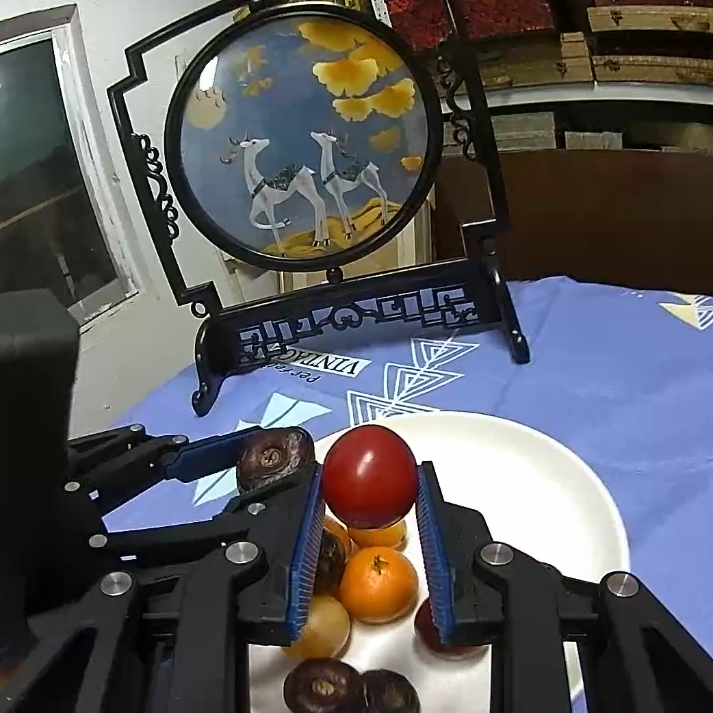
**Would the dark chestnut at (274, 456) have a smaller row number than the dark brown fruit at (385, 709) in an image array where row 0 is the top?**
yes

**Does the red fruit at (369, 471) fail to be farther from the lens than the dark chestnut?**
yes

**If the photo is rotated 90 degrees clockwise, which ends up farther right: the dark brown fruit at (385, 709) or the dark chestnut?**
the dark chestnut

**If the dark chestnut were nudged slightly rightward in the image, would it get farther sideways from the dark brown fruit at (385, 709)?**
no

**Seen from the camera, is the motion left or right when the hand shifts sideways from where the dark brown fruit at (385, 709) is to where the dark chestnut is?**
left

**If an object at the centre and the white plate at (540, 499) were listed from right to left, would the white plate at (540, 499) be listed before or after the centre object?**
before

